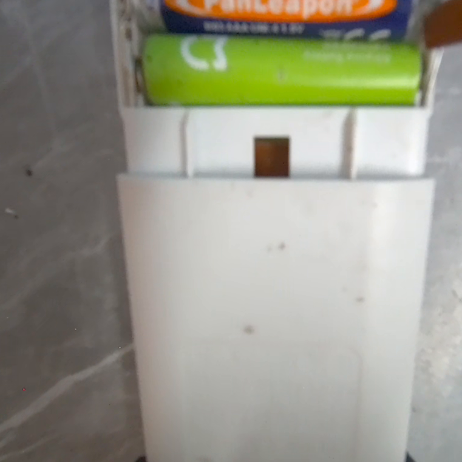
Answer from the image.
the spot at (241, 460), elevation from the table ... 1.8 centimeters.
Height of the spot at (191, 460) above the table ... 1.8 centimeters.
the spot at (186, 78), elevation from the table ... 1.5 centimeters.
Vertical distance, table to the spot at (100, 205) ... 0.0 centimeters.
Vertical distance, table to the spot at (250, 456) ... 1.8 centimeters.
